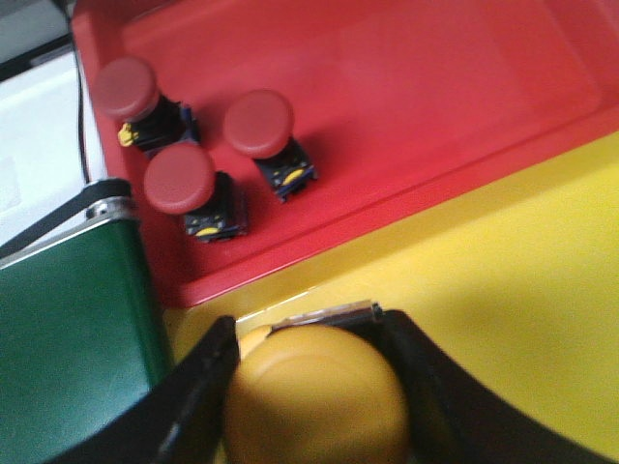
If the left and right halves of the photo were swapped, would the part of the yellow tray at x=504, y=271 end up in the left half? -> Yes.
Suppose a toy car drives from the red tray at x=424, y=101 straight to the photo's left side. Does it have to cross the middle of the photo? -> Yes.
